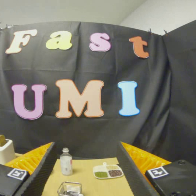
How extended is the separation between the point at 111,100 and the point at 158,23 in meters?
1.561

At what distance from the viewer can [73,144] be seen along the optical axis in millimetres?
813

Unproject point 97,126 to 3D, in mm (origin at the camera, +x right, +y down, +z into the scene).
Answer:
(-5, 234, 855)

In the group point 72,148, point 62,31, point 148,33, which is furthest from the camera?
point 148,33

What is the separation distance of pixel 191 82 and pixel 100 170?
1.009m

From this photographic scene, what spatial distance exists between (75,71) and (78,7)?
2.191 m

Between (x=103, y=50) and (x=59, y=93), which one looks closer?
(x=59, y=93)

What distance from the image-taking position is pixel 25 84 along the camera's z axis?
2.699ft

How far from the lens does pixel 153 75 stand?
100.0cm

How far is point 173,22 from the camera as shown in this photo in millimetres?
1012

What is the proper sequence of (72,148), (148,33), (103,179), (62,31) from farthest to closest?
(148,33) → (62,31) → (72,148) → (103,179)

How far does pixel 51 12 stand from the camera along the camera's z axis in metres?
1.749

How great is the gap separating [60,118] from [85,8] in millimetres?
2643

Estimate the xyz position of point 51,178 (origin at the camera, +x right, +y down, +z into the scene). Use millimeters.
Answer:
(-223, 474, 442)

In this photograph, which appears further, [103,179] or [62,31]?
[62,31]

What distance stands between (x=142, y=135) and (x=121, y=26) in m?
1.273

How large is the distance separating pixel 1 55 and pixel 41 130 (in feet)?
2.983

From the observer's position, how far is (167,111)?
949mm

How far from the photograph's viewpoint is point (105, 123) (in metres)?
0.865

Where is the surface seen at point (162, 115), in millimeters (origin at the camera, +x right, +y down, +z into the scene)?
(565, 171, 936)

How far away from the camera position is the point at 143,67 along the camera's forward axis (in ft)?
3.362

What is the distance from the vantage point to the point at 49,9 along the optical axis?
5.409 ft

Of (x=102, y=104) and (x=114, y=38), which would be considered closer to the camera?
(x=102, y=104)
